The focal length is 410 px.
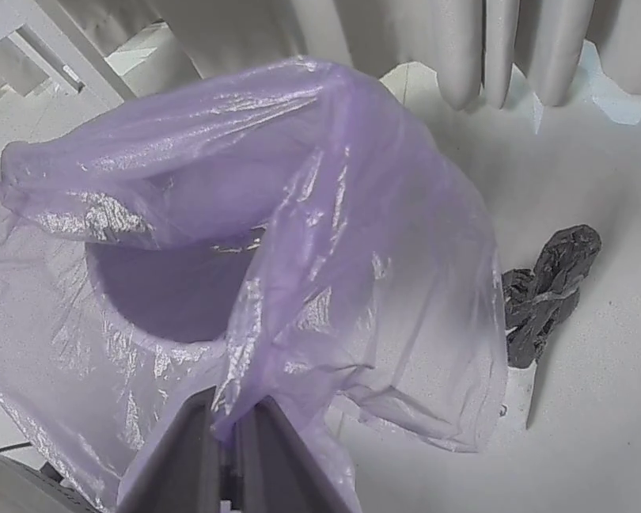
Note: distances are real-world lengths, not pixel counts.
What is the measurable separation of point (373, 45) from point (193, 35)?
255mm

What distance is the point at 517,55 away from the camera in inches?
18.86

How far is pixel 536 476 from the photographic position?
38.5 centimetres

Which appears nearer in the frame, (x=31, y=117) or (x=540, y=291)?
(x=540, y=291)

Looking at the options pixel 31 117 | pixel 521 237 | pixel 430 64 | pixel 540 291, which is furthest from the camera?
pixel 31 117

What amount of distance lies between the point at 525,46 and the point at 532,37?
22 millimetres

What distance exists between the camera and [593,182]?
1.528ft

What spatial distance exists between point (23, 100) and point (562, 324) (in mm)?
1187

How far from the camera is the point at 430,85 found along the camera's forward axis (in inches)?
21.93

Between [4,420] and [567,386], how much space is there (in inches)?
30.22

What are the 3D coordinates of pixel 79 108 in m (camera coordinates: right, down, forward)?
(-0.513, -0.312, 0.737)

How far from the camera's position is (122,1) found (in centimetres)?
64.7

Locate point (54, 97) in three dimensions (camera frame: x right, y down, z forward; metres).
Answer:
(-0.616, -0.363, 0.776)

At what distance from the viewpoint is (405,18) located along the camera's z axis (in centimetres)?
47.5

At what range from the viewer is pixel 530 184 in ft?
1.585

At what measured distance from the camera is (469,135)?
0.521m

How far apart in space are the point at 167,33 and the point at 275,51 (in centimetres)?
34.1

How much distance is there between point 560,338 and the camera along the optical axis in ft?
1.393

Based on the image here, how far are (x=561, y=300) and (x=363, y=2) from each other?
372 millimetres

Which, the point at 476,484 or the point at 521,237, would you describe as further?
the point at 521,237

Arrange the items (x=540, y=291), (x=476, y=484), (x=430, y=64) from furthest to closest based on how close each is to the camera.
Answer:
(x=430, y=64) > (x=476, y=484) > (x=540, y=291)

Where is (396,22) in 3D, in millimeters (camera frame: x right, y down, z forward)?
(109, -295, 482)
